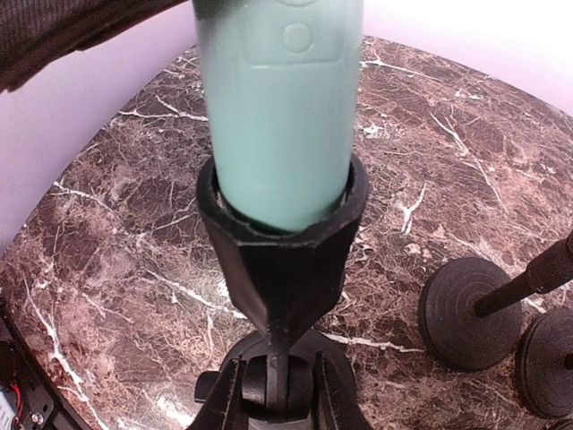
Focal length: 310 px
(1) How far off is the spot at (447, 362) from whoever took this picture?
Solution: About 21.5 cm
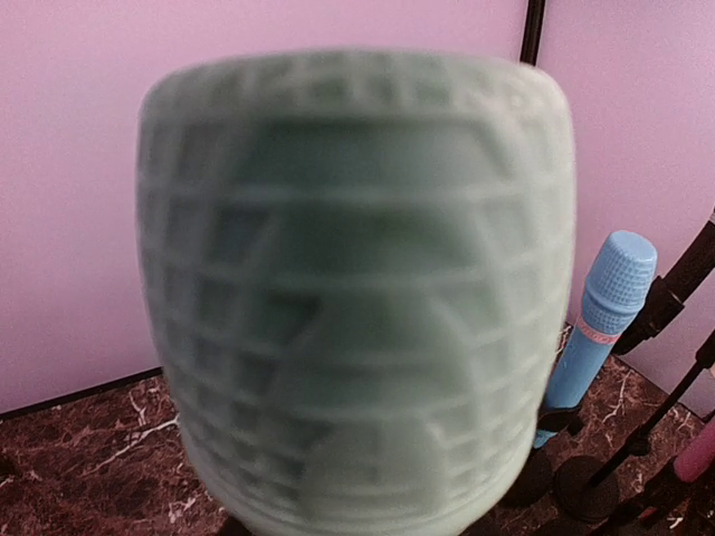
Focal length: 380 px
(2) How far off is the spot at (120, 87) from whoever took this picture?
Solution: About 35.9 cm
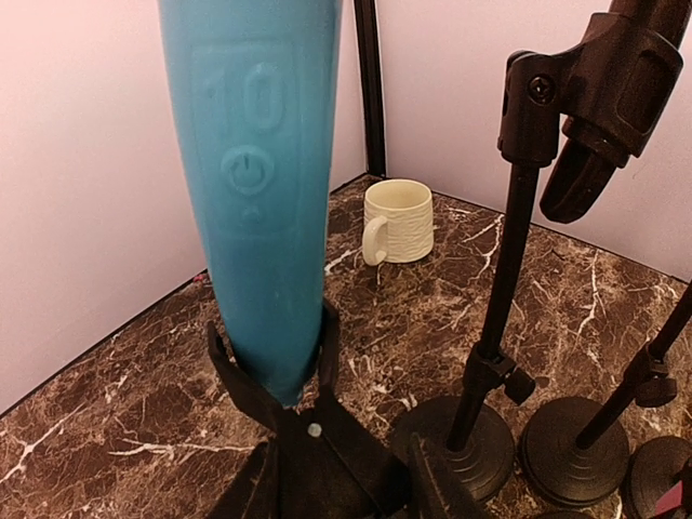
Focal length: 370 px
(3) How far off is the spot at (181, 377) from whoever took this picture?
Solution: About 38.5 cm
